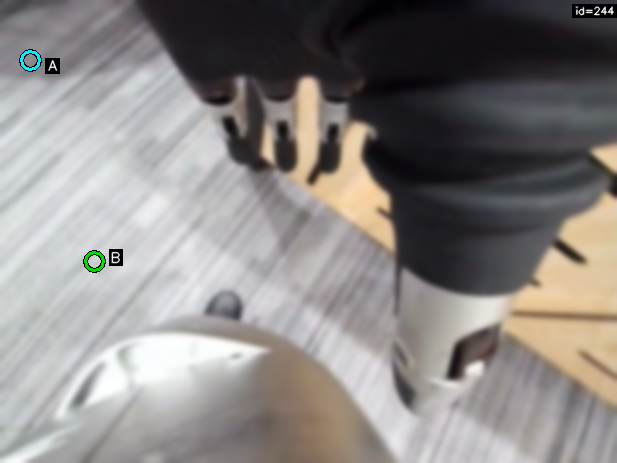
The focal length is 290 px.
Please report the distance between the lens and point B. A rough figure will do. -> 0.52 metres
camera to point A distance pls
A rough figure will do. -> 0.58 metres
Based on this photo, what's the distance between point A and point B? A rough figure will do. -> 0.44 metres
